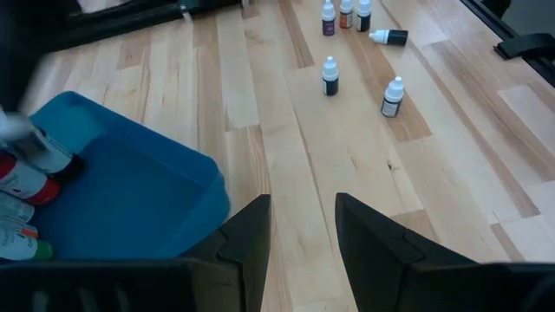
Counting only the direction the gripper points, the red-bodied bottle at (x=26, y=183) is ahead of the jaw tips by 17.1 centimeters.
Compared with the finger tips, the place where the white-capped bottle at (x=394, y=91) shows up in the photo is higher.
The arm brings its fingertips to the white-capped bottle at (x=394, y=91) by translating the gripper 10.6 centimeters right, 2.2 centimeters up and 19.6 centimeters forward.
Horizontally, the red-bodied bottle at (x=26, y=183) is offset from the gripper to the left.
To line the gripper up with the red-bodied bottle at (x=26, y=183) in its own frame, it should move 27.9 centimeters left and 7.0 centimeters down.
